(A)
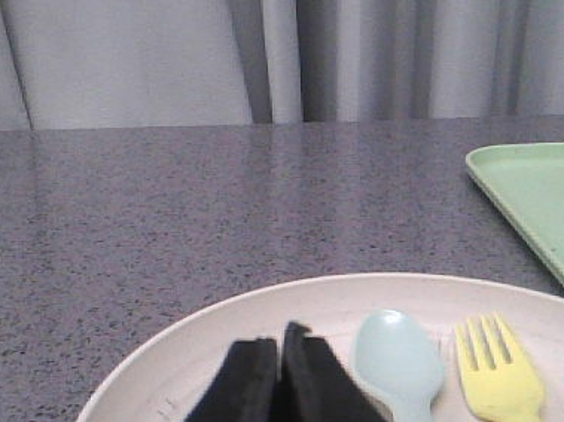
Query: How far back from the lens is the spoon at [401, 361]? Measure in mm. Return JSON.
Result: {"value_mm": 262}
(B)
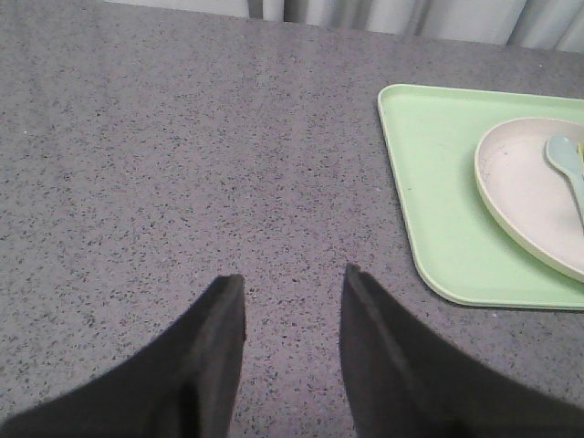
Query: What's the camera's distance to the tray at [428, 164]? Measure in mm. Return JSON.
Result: {"value_mm": 422}
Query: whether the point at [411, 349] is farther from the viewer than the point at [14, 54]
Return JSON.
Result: {"value": false}
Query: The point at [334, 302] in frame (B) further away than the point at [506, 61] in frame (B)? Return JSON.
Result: {"value": false}
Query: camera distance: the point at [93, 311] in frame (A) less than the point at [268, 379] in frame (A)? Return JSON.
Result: {"value": false}
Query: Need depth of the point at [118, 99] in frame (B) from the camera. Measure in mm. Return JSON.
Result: {"value_mm": 440}
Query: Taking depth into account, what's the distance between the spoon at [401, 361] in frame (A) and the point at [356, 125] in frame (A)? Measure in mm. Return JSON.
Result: {"value_mm": 384}
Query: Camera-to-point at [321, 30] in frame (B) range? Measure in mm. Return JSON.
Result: {"value_mm": 582}
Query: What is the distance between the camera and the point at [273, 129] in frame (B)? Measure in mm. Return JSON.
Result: {"value_mm": 437}
